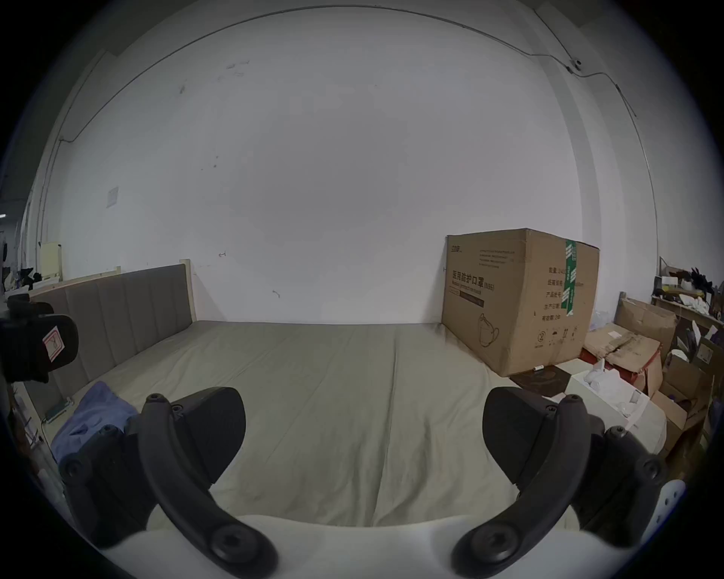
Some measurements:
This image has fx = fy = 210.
the surface at x=452, y=335 camera range - 37.6 inches
the surface at x=299, y=265 camera range - 42.2 inches
the surface at x=480, y=300 camera range - 29.7 inches
the surface at x=477, y=352 camera range - 29.5 inches
the surface at x=204, y=310 camera range - 42.5 inches
the surface at x=286, y=292 camera range - 43.1 inches
the surface at x=333, y=422 depth from viewpoint - 17.7 inches
